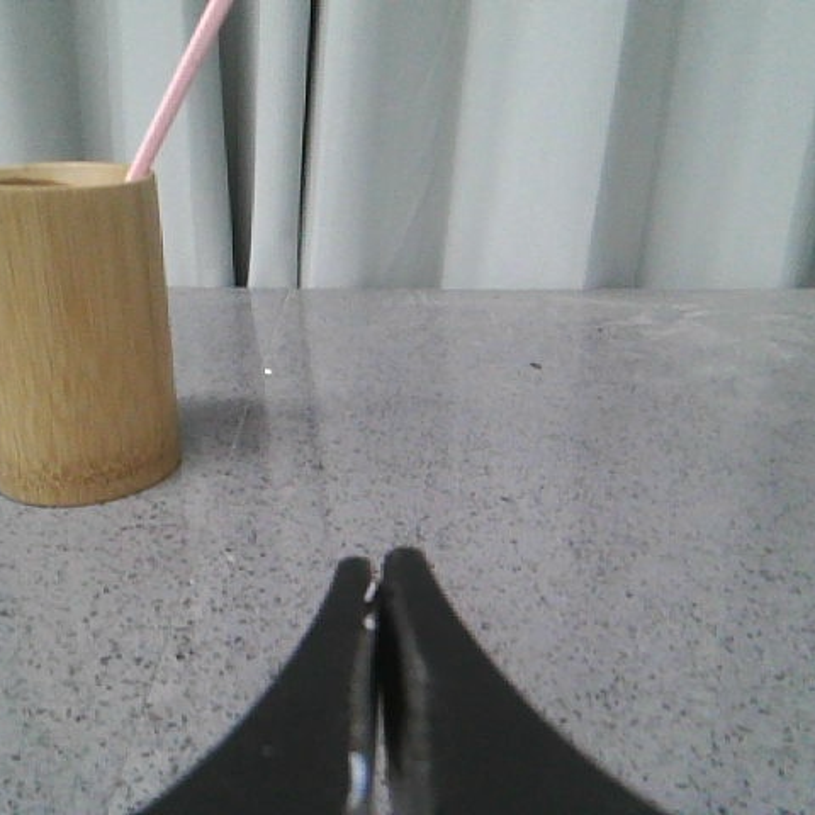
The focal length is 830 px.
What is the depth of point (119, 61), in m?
0.635
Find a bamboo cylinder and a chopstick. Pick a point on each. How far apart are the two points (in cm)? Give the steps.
Bamboo cylinder: at (60, 330), depth: about 31.3 cm
Chopstick: at (180, 78), depth: about 33.2 cm
Difference in the image plane: about 10.8 cm
Depth difference = 33.2 - 31.3 = 1.9 cm
Straight-line distance = sqrt(difference in the image plane^2 + depth difference^2) = sqrt(10.8^2 + 1.9^2) = 11.0 cm
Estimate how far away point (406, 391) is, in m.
0.470
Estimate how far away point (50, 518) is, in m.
0.331
